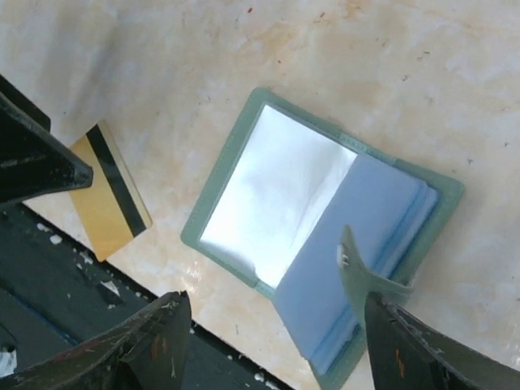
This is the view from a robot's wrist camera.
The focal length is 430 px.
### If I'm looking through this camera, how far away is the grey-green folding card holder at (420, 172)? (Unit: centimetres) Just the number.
22.2

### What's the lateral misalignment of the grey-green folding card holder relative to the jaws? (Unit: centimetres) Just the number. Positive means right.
7.4

